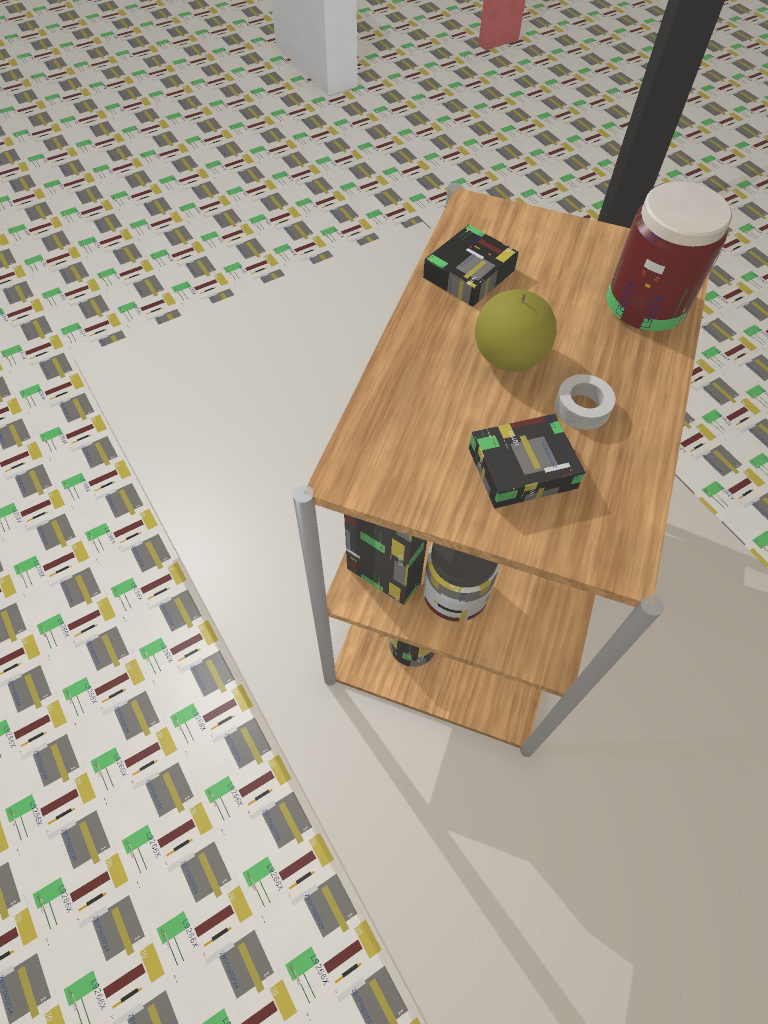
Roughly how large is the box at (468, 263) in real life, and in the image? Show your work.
Actual span ≈ 7.5 cm
Endpoints: (441, 247), (500, 282)
Span in pixels = √((500 - 441)² + (282 - 247)²) = 69 px
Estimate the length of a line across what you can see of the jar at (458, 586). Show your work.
Actual span ≈ 7.7 cm
Endpoints: (424, 576), (488, 596)
Span in pixels = √((488 - 424)² + (596 - 576)²) = 67 px
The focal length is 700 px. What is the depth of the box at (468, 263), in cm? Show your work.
Depth = focal length × actual span / span in pixels = 700 × 7.5 / 69 = 76.1 cm
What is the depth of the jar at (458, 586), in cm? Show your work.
Depth = focal length × actual span / span in pixels = 700 × 7.7 / 67 = 80.4 cm
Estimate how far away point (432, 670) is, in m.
1.089
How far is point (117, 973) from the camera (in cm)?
146.4
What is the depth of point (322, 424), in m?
1.348
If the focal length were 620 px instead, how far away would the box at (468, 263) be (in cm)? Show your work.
Depth = focal length × actual span / span in pixels = 620 × 7.5 / 69 = 67.4 cm
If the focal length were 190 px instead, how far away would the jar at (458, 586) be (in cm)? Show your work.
Depth = focal length × actual span / span in pixels = 190 × 7.7 / 67 = 21.8 cm
